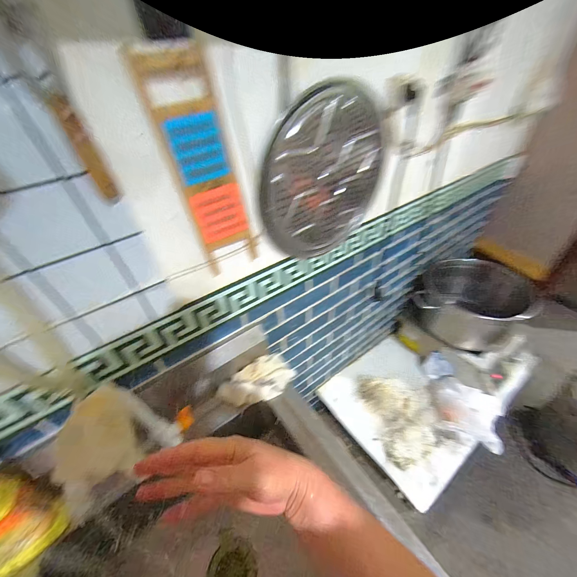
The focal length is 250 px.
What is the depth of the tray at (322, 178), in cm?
58.1
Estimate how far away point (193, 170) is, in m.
0.42
